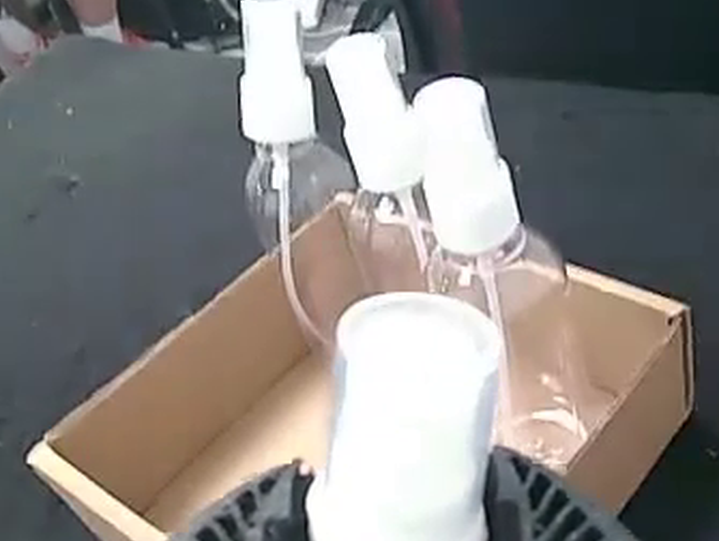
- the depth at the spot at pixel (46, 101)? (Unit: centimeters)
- I'd say 58.2 centimeters.
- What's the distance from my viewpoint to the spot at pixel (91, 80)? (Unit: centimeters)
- The spot at pixel (91, 80) sits about 58.5 centimeters away.
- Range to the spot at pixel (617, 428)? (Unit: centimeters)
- 26.4 centimeters.
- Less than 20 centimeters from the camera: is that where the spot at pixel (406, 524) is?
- yes
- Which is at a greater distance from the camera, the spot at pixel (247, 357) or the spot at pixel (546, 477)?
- That's the spot at pixel (247, 357).
